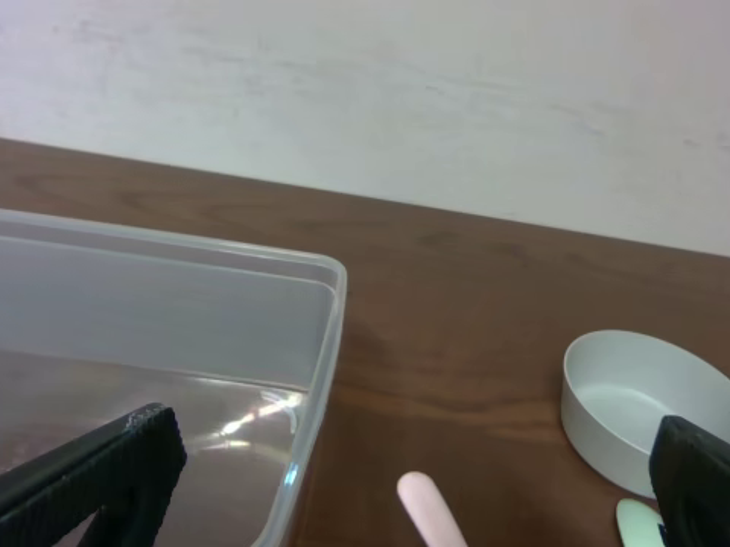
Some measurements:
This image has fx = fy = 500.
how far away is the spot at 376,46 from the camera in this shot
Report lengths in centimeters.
51.8 centimeters, roughly.
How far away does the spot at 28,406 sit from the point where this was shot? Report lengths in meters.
It's 0.309 meters away.
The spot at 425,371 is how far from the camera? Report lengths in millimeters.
It's roughly 362 millimeters from the lens.
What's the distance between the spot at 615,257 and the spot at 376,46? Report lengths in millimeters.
It's about 354 millimeters.
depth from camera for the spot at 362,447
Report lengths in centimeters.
The spot at 362,447 sits about 30.1 centimeters away.
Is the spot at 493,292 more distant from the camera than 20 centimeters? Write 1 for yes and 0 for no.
1
